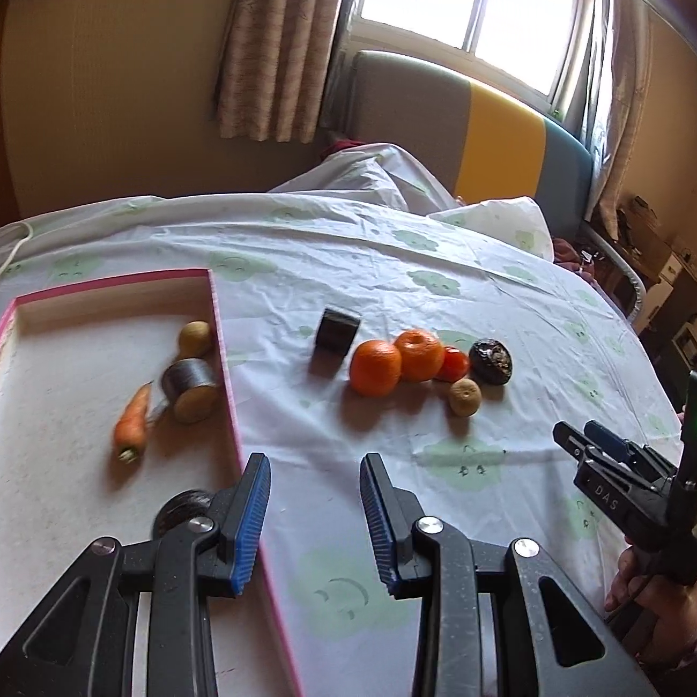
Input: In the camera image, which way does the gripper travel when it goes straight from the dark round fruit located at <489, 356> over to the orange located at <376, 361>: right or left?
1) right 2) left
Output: 2
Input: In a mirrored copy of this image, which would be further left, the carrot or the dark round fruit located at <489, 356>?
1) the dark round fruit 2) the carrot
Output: 1
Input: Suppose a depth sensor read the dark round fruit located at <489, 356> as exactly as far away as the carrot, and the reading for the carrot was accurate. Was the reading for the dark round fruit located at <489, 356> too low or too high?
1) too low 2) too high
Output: 1
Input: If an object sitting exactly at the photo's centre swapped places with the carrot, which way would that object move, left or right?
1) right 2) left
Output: 2
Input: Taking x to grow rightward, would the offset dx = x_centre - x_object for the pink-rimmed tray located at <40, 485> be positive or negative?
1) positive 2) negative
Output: 1
